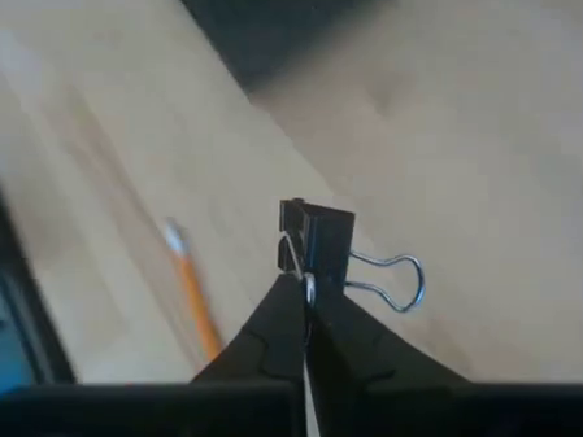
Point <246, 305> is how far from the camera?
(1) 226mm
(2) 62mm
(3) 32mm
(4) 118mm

(1)

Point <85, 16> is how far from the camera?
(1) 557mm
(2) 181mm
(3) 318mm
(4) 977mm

(3)

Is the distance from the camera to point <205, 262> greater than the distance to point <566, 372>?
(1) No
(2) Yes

(2)

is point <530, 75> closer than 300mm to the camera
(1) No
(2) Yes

(2)

